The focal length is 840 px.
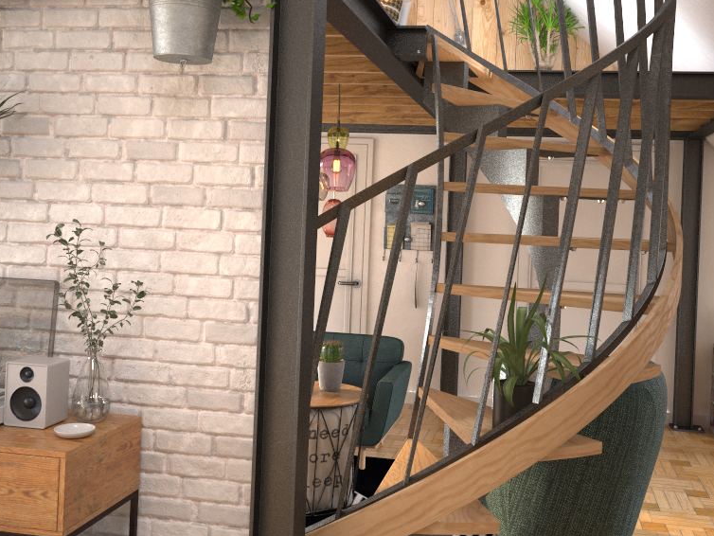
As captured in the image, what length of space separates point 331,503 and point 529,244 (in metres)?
1.93

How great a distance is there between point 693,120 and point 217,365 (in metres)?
4.51

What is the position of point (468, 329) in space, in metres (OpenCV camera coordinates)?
(0.96, 0.52, 7.25)

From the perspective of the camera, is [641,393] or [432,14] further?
[432,14]

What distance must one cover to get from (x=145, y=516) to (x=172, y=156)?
1158 mm

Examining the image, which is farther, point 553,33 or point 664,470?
point 553,33

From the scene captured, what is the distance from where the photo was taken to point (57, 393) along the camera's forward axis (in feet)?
8.48

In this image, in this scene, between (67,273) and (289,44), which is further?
(67,273)

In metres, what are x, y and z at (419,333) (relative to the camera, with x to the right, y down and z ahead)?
(0.55, 0.57, 7.35)

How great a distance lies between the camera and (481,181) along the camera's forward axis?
23.5 feet

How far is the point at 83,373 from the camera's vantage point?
2612 mm

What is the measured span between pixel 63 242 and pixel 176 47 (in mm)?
709

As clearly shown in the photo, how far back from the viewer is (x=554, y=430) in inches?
109

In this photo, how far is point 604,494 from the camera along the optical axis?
383 centimetres

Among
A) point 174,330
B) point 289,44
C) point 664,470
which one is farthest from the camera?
point 664,470

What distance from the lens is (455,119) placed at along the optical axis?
426 cm

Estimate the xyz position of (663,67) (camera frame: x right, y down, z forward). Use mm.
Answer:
(1226, -800, 3265)

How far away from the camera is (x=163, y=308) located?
273 cm

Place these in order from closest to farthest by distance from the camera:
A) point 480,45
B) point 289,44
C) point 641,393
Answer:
point 289,44, point 641,393, point 480,45

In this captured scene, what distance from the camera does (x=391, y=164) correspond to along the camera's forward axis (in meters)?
7.33

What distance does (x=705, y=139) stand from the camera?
662cm

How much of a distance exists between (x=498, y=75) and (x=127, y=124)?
2.53 meters

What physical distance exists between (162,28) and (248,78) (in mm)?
326
